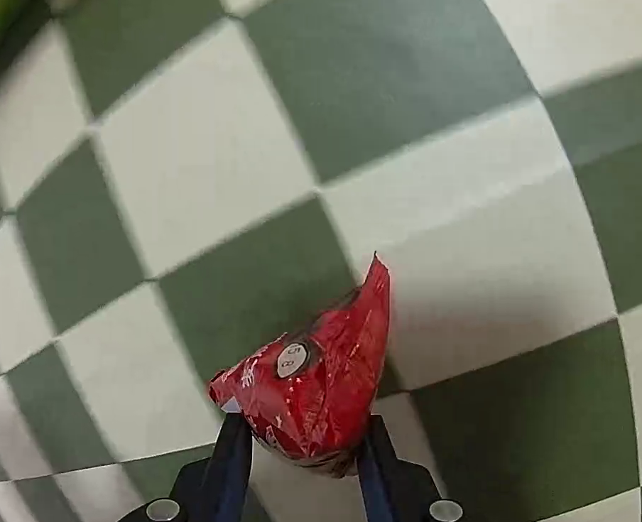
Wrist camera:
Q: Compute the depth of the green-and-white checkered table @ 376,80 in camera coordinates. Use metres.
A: Close to 0.142 m.
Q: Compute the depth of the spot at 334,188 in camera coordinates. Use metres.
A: Close to 0.152 m.
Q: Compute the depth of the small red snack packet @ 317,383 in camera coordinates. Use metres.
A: Close to 0.103 m.
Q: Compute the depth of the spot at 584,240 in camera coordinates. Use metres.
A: Close to 0.128 m.
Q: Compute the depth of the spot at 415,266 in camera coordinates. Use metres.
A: Close to 0.147 m.
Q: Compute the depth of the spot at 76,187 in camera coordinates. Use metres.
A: Close to 0.189 m.
